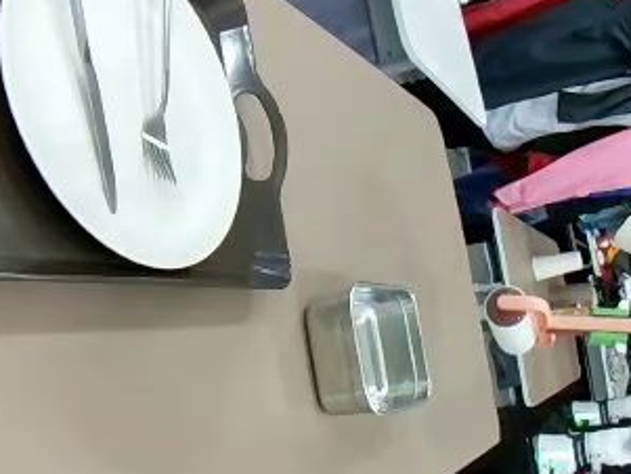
point (382,277) distance from lens = 36.0in
depth offset point (606,164) relative to point (116,103) = 61.0in
point (294,177) / point (606,164) distance = 61.2in
depth diff point (294,177) - point (191,359) = 8.6in
point (575,45) depth from viewpoint = 78.0in
point (531,426) depth value = 80.7in
point (191,359) to point (531,426) dist = 67.7in
direct distance point (382,277)–point (575,45) = 54.0in
